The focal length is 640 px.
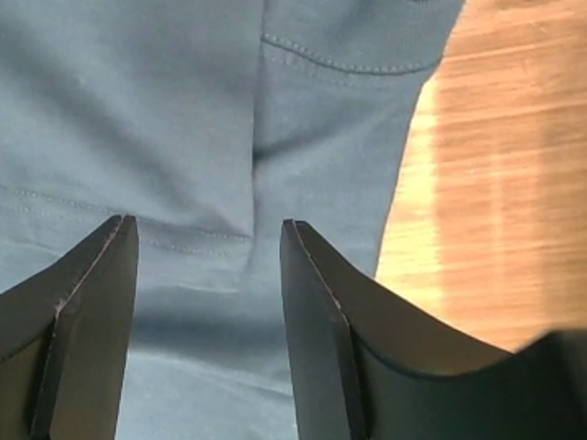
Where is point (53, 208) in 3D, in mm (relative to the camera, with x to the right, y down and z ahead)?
(-89, -4, 230)

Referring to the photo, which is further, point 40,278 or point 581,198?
point 581,198

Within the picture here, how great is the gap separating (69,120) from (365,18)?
10.5 centimetres

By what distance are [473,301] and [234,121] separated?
0.111 metres

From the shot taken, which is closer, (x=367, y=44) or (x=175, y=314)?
(x=367, y=44)

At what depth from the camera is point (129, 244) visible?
0.135 m

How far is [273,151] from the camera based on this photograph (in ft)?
0.718

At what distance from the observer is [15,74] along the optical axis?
0.205m

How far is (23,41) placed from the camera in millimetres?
199

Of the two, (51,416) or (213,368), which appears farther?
(213,368)

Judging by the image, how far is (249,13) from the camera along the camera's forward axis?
19.6 centimetres

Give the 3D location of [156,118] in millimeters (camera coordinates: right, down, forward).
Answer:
(-47, -34, 213)

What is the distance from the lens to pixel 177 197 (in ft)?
0.745

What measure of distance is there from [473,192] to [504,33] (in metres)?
0.055

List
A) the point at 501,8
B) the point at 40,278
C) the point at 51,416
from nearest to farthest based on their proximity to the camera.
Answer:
the point at 51,416 < the point at 40,278 < the point at 501,8

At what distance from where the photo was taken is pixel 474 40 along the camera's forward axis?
0.657 ft

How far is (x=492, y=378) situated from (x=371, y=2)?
0.545 feet

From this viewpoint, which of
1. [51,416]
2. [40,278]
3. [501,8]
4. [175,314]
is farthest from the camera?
[175,314]

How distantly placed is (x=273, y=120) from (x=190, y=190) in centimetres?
4.0

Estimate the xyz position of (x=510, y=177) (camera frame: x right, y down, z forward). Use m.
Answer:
(0.072, -0.015, 0.223)

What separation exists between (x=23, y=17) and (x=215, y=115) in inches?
2.79

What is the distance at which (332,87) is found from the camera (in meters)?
0.207

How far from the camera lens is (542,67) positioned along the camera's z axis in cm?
20.5
